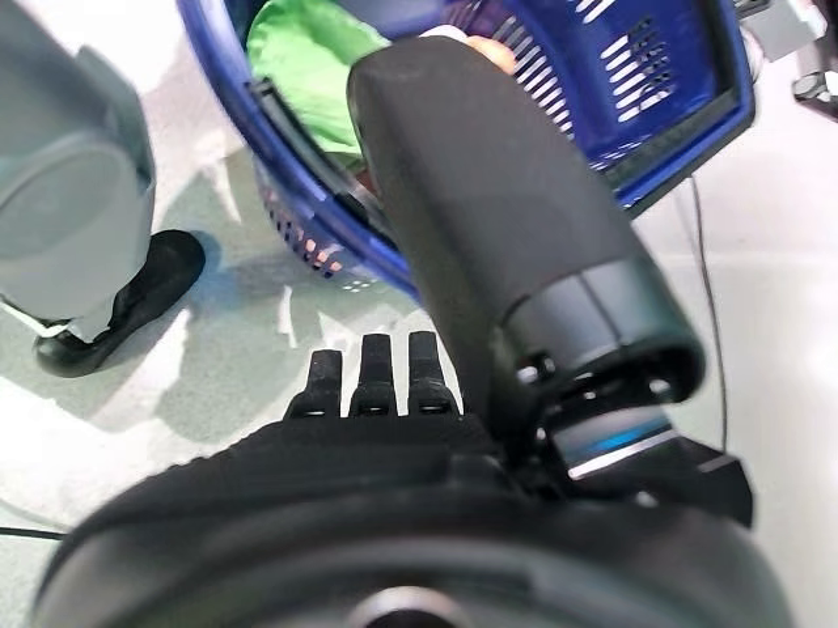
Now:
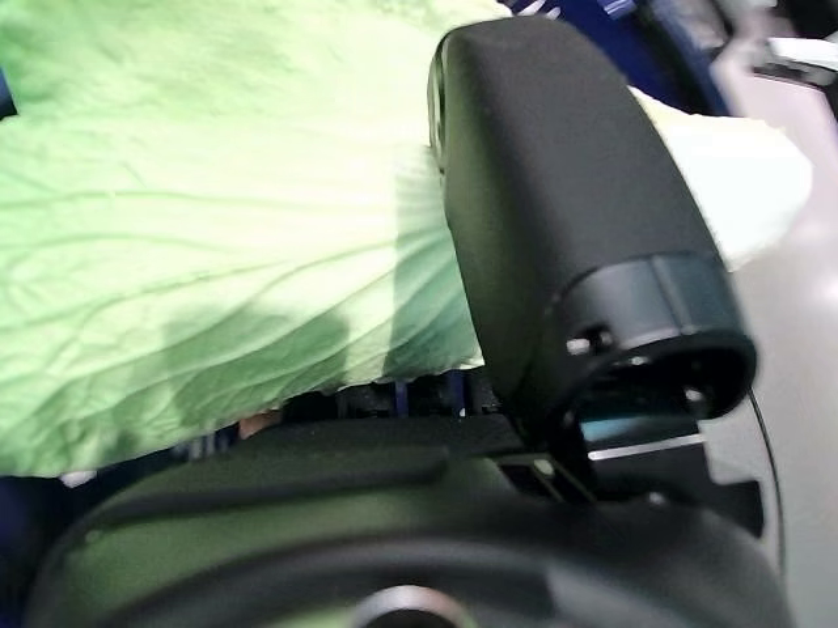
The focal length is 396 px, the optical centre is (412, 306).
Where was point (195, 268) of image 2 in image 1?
out of view
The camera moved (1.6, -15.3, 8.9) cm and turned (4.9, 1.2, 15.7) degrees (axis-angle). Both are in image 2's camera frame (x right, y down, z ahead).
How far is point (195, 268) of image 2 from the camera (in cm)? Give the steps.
In image 1: out of view, so can't triangulate
Depth by eye ≈ 10.0 cm
